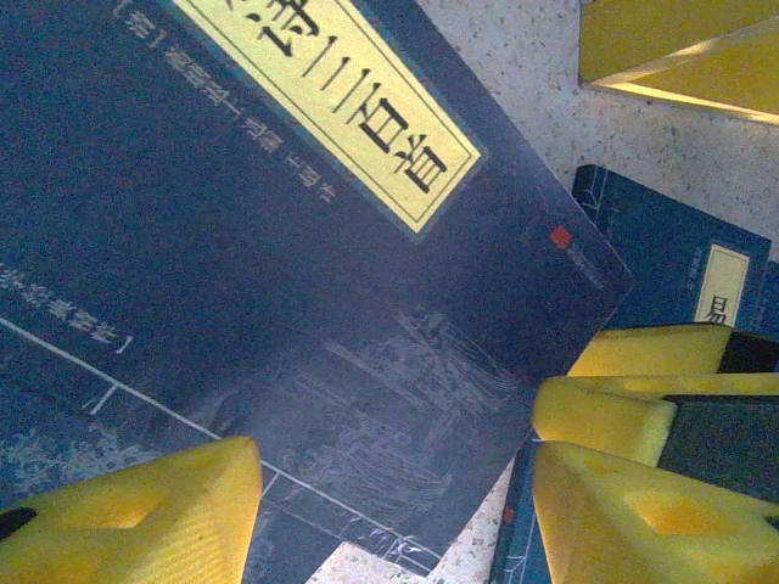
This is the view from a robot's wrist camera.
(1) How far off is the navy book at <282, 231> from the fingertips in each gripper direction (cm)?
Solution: 3.0 centimeters to the left, then 3.1 centimeters up, then 4.9 centimeters forward.
